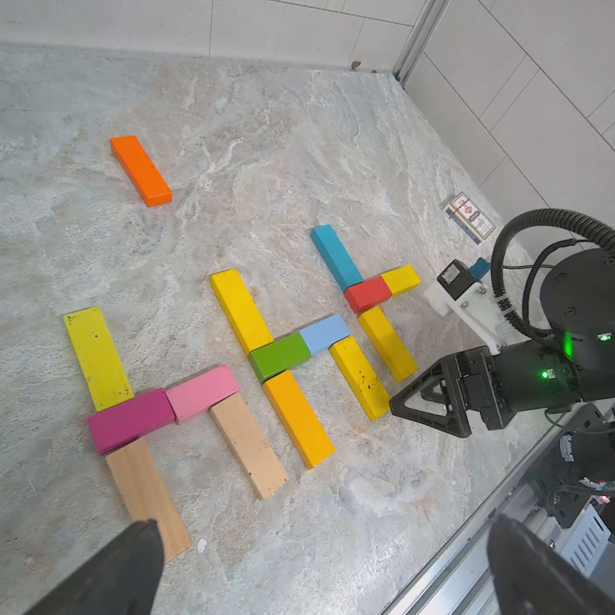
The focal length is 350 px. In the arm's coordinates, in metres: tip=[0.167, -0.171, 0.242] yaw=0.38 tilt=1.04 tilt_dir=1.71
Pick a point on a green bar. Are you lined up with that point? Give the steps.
Green bar: pixel (280, 356)
Where the gripper would land if lowered straight down: (216, 544)
Error right in the image: about 0.038 m
Error up in the image: about 0.158 m
Image right, in the arm's axes = (cos(yaw), sin(yaw)) = (cos(0.38), sin(0.38)) = (0.929, 0.371)
Image up, in the arm's axes = (-sin(yaw), cos(yaw)) = (-0.371, 0.929)
Move = error right * image right + error up * image up = 0.038 * (0.929, 0.371) + 0.158 * (-0.371, 0.929) = (-0.023, 0.161) m
New position = tip + move = (0.167, -0.171) + (-0.023, 0.161) = (0.144, -0.010) m
Length of the move = sqrt((-0.023)^2 + 0.161^2) = 0.163 m
Lined up (within 0.02 m)? 0.163 >= 0.02, so no
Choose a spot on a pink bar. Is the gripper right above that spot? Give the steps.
Pink bar: pixel (202, 391)
Where the gripper would land if lowered straight down: (216, 544)
Error right in the image: about -0.030 m
Error up in the image: about 0.113 m
Image right, in the arm's axes = (cos(yaw), sin(yaw)) = (cos(0.38), sin(0.38)) = (0.929, 0.371)
Image up, in the arm's axes = (-sin(yaw), cos(yaw)) = (-0.371, 0.929)
Move = error right * image right + error up * image up = -0.030 * (0.929, 0.371) + 0.113 * (-0.371, 0.929) = (-0.070, 0.094) m
New position = tip + move = (0.167, -0.171) + (-0.070, 0.094) = (0.097, -0.077) m
Length of the move = sqrt((-0.070)^2 + 0.094^2) = 0.117 m
Lined up (within 0.02 m)? 0.117 >= 0.02, so no
